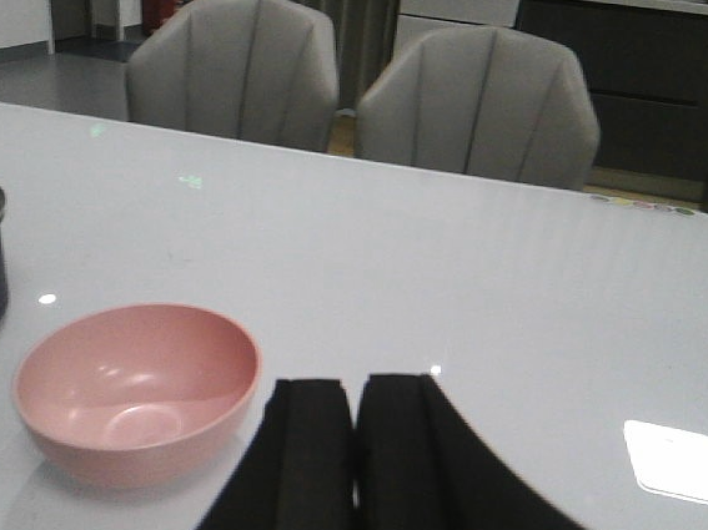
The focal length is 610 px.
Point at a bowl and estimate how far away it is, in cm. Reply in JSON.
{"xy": [136, 390], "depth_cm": 40.1}
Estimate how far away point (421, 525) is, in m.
0.08
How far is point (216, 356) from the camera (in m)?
0.42
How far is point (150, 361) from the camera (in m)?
0.41
